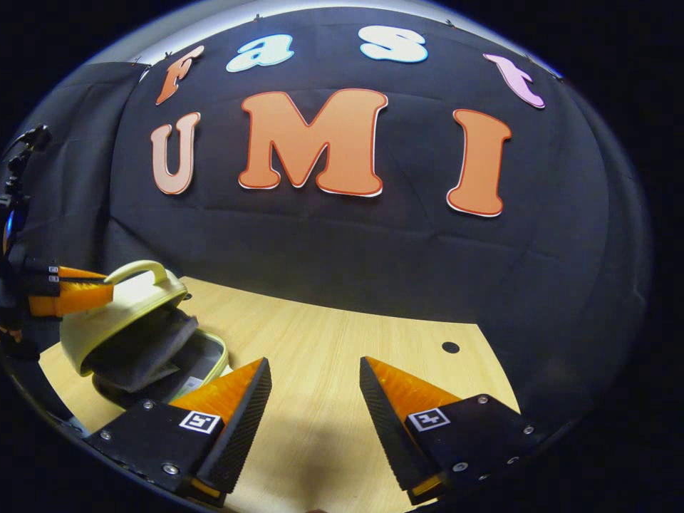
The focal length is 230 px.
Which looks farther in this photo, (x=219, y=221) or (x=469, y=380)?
(x=219, y=221)

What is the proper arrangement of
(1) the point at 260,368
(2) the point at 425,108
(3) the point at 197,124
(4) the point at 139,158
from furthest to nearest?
(4) the point at 139,158 > (3) the point at 197,124 > (2) the point at 425,108 > (1) the point at 260,368

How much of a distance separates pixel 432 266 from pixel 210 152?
0.663 m

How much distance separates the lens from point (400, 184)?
0.454 m

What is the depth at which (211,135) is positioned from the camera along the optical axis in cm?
45.7

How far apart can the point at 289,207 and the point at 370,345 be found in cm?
42.1

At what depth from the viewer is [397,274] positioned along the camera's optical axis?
55.8 cm

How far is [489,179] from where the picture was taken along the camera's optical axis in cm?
40.6

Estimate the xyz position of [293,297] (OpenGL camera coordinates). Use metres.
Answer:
(-0.139, -0.136, -0.648)

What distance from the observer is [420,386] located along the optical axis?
0.105m

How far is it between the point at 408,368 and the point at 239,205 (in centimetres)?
60.6

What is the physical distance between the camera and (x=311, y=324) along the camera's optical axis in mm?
569

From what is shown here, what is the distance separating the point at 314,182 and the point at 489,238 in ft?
1.427

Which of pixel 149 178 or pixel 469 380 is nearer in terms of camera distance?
pixel 469 380

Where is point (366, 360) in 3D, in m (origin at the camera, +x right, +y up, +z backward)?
(0.019, -0.083, -0.146)

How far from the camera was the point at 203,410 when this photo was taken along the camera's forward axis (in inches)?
2.69

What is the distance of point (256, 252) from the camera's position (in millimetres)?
597

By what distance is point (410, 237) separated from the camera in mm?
505

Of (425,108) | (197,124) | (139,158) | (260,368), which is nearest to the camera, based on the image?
(260,368)

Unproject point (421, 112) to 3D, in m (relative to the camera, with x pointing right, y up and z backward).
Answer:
(0.183, 0.347, -0.376)

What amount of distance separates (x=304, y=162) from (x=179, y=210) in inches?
17.62

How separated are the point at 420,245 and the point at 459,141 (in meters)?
0.288

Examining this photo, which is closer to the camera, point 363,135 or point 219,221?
point 363,135
